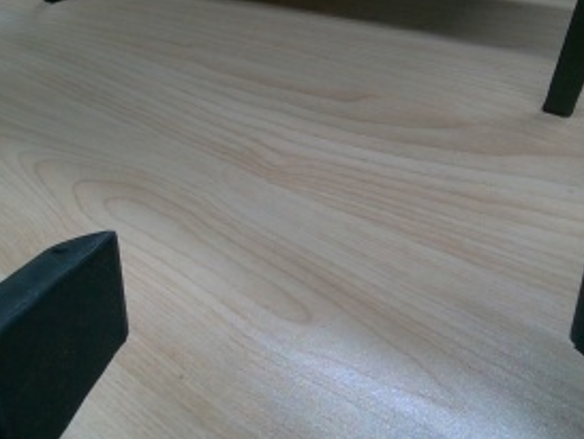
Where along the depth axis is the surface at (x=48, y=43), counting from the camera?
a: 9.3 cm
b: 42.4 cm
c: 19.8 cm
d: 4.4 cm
b
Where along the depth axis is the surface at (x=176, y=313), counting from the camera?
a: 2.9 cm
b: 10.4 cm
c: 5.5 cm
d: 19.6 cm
d
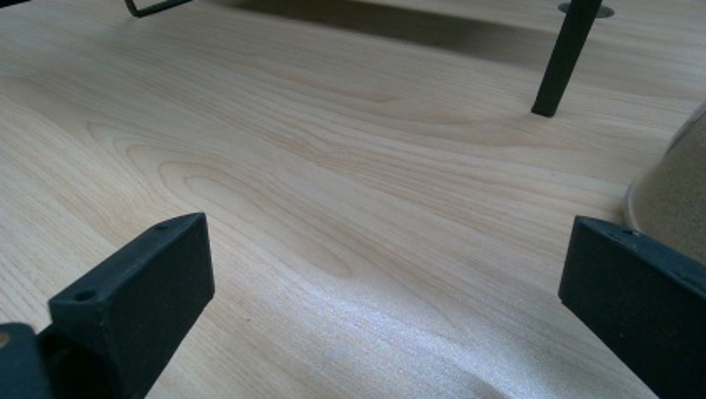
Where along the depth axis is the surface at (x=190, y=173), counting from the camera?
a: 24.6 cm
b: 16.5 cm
a
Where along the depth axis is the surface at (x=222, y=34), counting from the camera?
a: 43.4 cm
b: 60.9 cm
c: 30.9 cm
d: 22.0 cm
a
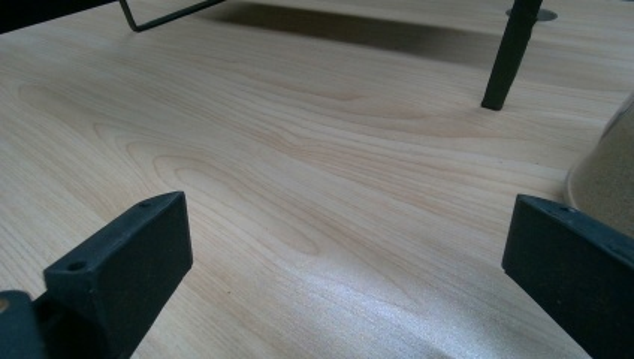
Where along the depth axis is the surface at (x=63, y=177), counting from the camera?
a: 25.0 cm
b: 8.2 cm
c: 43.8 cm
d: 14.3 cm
a
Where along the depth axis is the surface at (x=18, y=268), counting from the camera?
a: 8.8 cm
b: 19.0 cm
b
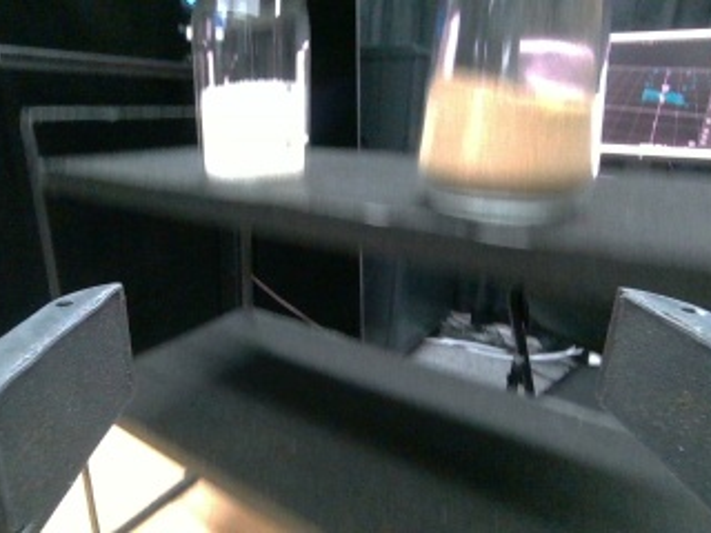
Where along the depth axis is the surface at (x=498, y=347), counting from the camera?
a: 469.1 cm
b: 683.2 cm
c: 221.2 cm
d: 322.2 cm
c
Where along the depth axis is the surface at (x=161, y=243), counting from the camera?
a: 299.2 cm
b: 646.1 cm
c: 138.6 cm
c
